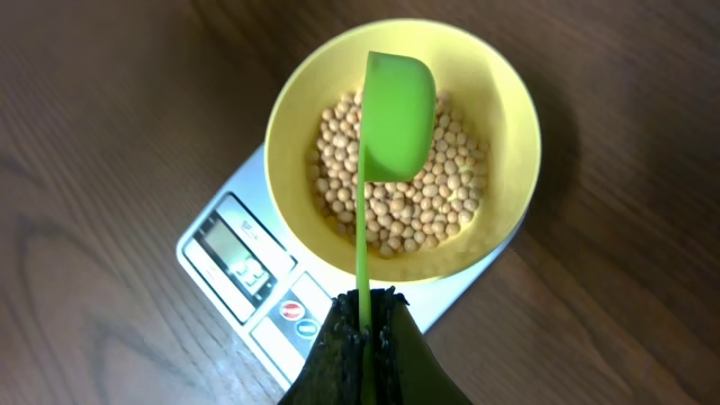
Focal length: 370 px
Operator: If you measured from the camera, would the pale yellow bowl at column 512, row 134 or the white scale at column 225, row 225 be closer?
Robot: The pale yellow bowl.
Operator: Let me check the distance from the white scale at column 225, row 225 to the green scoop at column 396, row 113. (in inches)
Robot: 6 inches.
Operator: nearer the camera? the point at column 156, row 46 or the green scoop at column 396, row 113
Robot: The green scoop at column 396, row 113.
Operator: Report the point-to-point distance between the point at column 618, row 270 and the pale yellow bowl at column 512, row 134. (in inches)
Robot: 5 inches.
